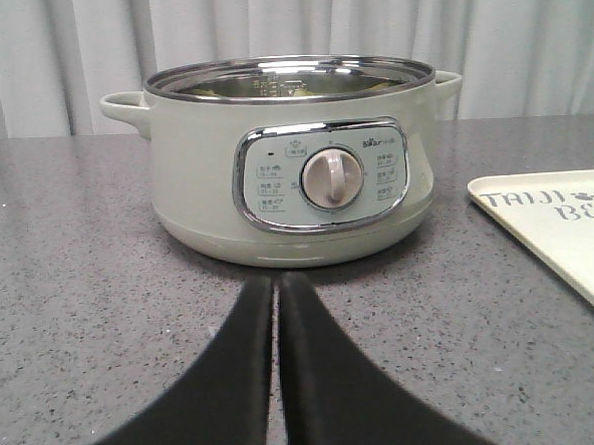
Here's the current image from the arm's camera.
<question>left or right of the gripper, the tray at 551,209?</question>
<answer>right</answer>
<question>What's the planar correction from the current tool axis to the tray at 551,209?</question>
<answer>0.256 m to the right, 0.113 m down</answer>
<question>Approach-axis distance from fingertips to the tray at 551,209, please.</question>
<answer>0.301 m</answer>
